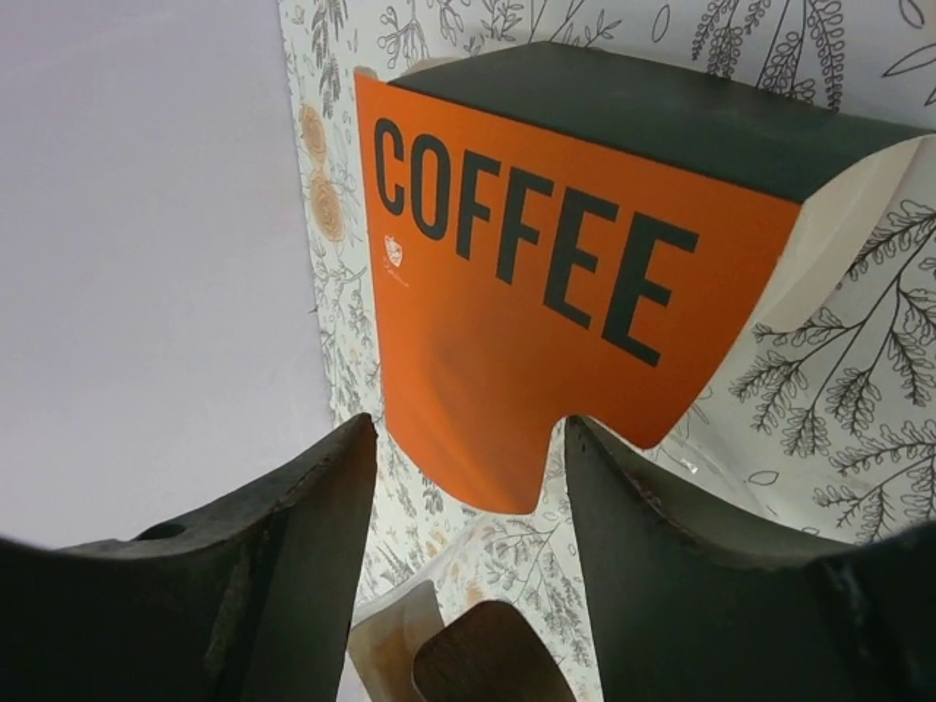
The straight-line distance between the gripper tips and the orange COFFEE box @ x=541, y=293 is 0.047 m.
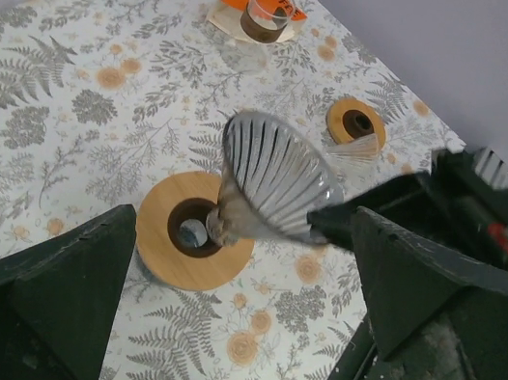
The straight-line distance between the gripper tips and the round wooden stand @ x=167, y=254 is 0.223 m.
